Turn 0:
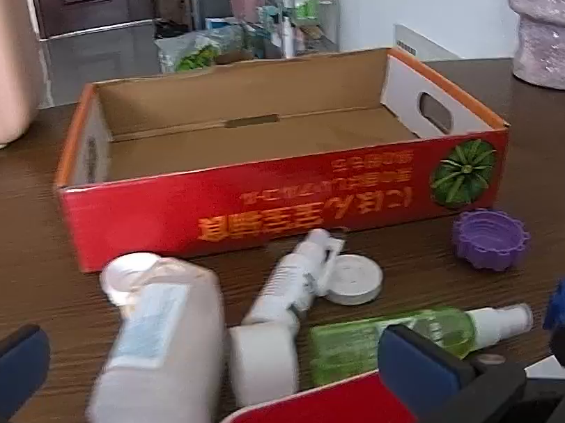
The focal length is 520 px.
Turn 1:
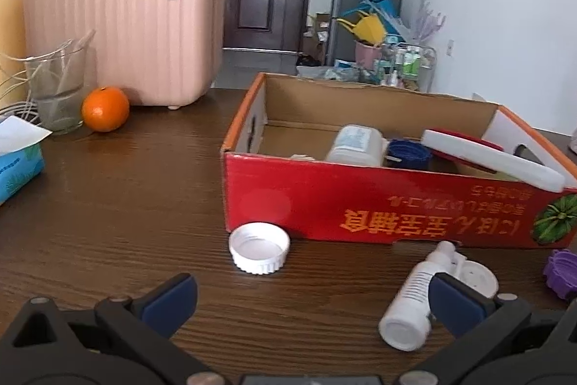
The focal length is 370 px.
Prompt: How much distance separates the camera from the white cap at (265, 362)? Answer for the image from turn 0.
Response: Its depth is about 227 millimeters.

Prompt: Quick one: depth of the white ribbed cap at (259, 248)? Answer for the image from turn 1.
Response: About 249 millimeters.

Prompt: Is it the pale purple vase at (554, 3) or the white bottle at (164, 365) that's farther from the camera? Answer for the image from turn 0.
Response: Farther: the pale purple vase

